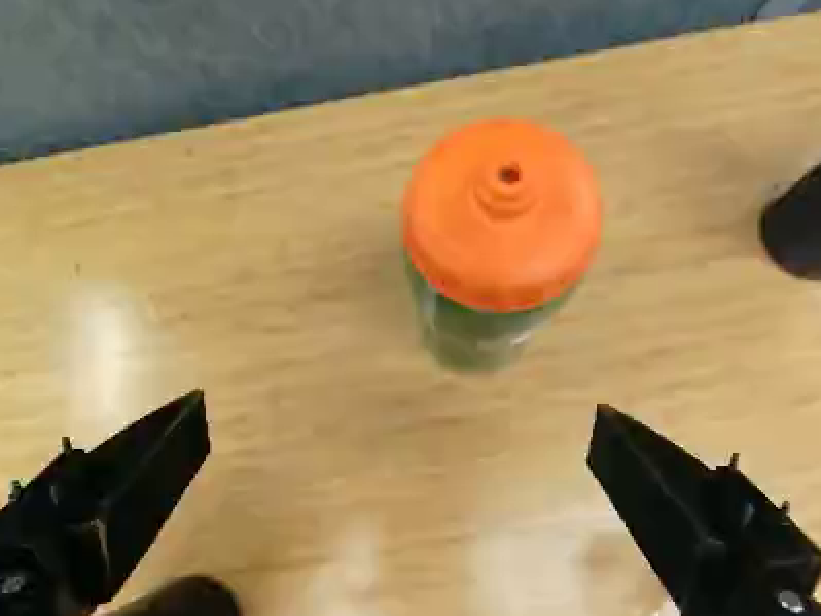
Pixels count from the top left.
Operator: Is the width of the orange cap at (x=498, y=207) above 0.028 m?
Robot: yes
